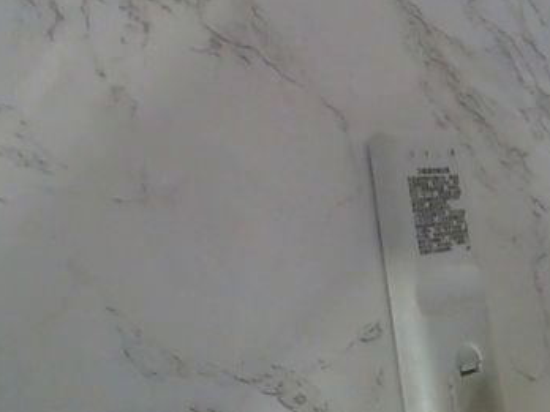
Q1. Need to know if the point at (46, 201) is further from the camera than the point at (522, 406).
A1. no

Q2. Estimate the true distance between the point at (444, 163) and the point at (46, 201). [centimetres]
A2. about 17.4 centimetres

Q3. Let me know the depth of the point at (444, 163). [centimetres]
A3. about 28.4 centimetres

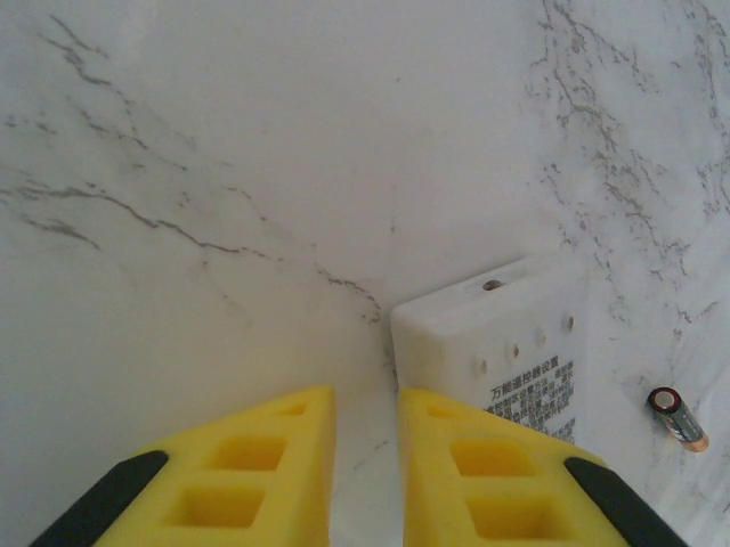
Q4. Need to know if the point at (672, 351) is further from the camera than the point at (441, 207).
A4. yes

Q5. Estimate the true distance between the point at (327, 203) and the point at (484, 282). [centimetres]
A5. about 4.1 centimetres

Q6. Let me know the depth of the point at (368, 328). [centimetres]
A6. about 9.4 centimetres

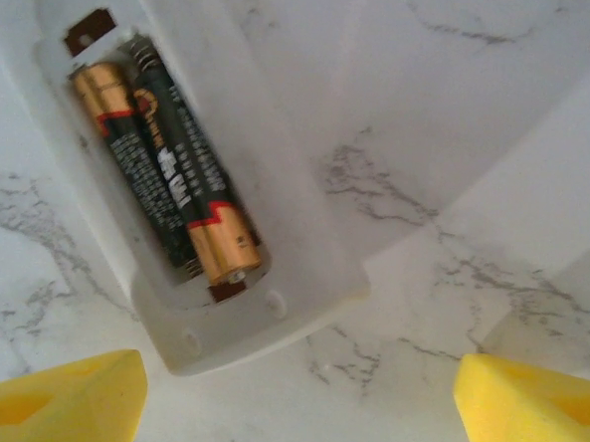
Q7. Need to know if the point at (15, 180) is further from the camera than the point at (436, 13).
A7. yes

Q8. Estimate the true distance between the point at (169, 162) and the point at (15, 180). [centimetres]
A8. about 6.1 centimetres

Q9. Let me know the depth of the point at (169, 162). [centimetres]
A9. about 7.3 centimetres

